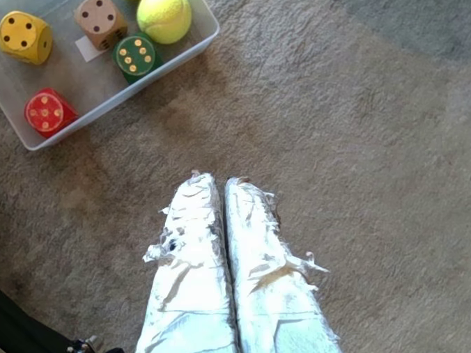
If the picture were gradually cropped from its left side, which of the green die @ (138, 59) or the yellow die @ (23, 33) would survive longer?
The green die
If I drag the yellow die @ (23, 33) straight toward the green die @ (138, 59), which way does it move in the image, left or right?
Right
